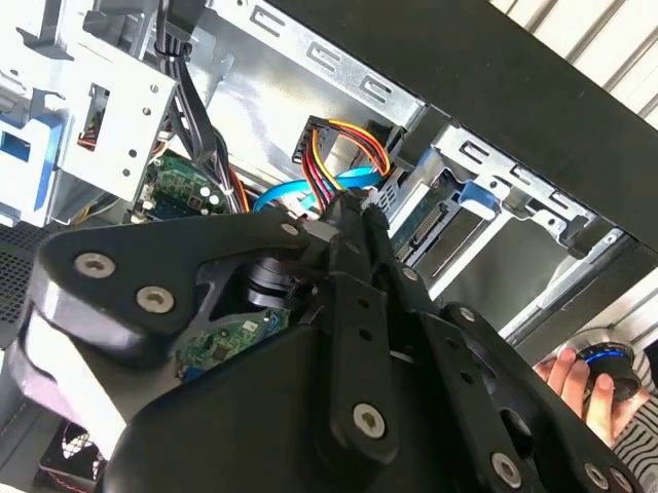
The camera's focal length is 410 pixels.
Input: Along the viewing direction, how far away is the surface at [384, 162]?
Output: 23.8 cm
Input: Along the viewing direction, how far away is the surface at [230, 228]?
Output: 10.0 cm
Input: Along the viewing direction, how far away is the surface at [151, 310]?
Output: 6.8 cm
Input: Along the viewing direction, how far away is the surface at [636, 127]?
Output: 14.9 cm
Input: Along the viewing direction, how far away is the surface at [109, 328]?
Output: 6.4 cm
Input: Along the viewing direction, how far away is the surface at [239, 337]?
Output: 42.7 cm
Input: Distance of the surface at [87, 104] from the lens?
Output: 16.0 cm
Input: How much distance lies between the surface at [87, 104] and the surface at [230, 228], point to point?
Output: 10.7 cm
